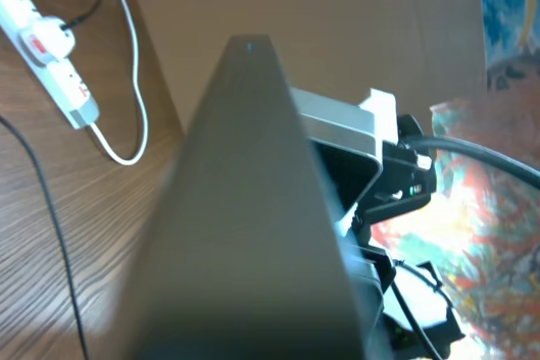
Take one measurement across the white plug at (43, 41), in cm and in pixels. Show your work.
Physical span ≈ 5.6 cm
Edges: (27, 51), (65, 29)
Span in the image = √((65 − 27)² + (51 − 29)²) = 44 px
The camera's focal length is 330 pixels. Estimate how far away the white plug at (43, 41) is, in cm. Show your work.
Distance from the camera = focal length × physical span ÷ span in the image = 330 × 5.6 ÷ 44 = 42.0 cm
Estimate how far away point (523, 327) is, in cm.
260.9
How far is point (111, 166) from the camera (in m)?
0.573
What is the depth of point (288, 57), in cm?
83.7
